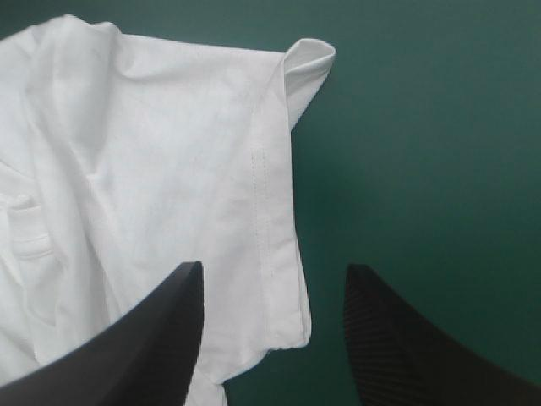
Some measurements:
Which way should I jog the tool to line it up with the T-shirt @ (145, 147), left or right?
left
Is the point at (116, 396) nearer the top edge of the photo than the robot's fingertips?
no
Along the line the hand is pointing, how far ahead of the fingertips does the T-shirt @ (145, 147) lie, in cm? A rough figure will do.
13
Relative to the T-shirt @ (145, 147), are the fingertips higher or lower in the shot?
lower
